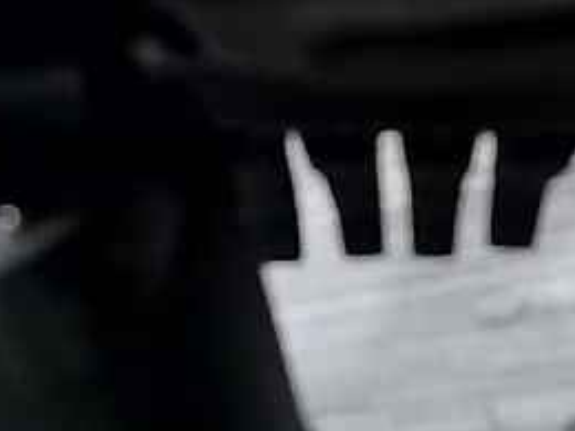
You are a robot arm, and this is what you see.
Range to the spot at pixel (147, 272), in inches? about 2.7 in
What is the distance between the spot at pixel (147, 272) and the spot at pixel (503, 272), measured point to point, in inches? about 23.4 in
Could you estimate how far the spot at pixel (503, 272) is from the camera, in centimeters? about 61.8 cm
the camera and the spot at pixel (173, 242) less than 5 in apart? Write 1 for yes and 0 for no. 1
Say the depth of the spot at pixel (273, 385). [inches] about 3.2 in
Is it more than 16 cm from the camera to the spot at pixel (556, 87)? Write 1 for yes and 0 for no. 0
